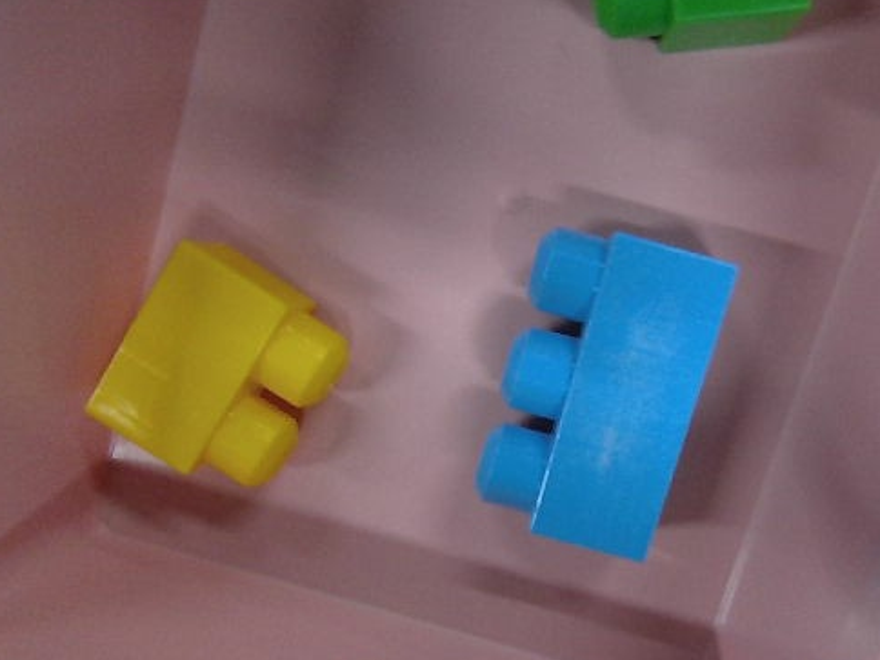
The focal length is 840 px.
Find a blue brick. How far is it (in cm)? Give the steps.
Position in the image: (617, 388)
Edge pixels: (557, 539), (644, 239)
Size in pixels = sqrt((644 - 557)^2 + (539 - 239)^2) = 312 px
Actual size ≈ 9.4 cm
Depth = focal length * actual size / size in pixels = 840 * 9.4 / 312 = 25.3 cm
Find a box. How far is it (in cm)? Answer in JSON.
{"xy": [379, 120], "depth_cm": 27.3}
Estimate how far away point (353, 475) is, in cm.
29.1
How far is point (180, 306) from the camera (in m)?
0.251
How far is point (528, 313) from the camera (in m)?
0.281
